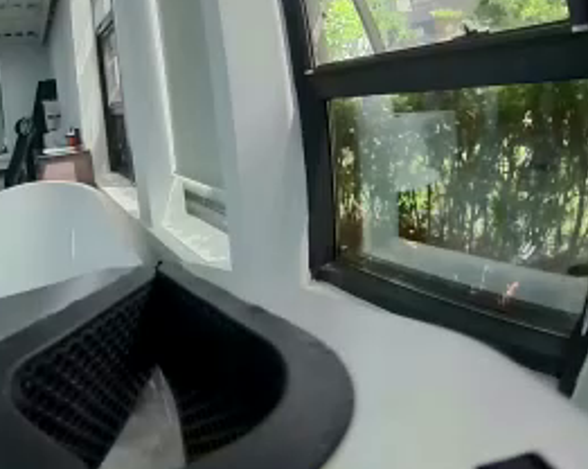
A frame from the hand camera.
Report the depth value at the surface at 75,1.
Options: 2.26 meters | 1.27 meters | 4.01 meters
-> 2.26 meters
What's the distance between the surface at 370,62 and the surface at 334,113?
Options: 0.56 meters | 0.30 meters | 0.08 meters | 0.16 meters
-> 0.30 meters
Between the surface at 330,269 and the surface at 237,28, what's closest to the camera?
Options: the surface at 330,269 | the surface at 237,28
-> the surface at 237,28
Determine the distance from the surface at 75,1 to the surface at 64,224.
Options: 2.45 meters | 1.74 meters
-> 2.45 meters
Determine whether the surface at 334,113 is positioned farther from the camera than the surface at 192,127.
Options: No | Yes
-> No
